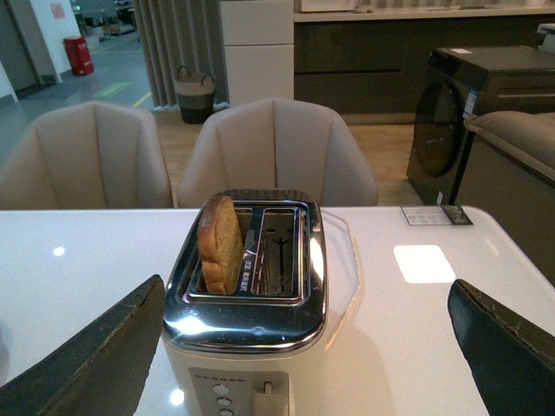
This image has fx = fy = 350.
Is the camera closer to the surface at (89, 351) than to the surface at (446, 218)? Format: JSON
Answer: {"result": true}
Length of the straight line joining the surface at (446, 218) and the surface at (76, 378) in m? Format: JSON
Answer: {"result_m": 0.787}
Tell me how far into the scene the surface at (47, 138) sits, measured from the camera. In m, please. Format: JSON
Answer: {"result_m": 0.931}
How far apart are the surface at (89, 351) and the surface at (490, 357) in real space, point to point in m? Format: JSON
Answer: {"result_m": 0.091}
